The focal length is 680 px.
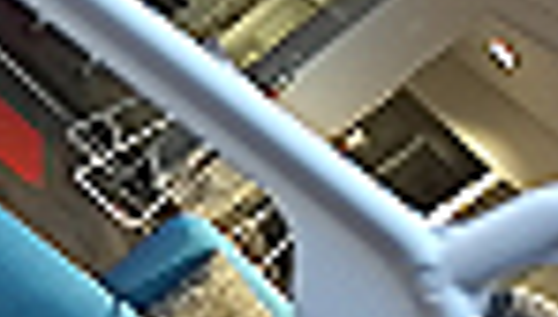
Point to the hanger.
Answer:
(403,252)

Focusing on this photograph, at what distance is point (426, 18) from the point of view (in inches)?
164.55

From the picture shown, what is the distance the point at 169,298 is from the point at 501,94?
339.6 centimetres

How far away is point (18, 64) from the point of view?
12.442 ft

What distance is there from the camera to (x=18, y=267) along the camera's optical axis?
3.349ft

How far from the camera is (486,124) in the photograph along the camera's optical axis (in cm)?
458.4

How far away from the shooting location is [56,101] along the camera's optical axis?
386.6 cm

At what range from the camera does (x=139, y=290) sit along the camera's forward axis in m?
1.778

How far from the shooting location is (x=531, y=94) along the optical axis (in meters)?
4.567

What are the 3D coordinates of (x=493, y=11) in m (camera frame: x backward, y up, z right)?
(-4.195, 0.874, 1.292)

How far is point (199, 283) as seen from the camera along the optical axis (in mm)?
1879

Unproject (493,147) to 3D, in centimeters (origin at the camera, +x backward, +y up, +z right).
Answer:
(-454.1, 6.7, 142.6)

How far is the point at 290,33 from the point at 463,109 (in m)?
1.322
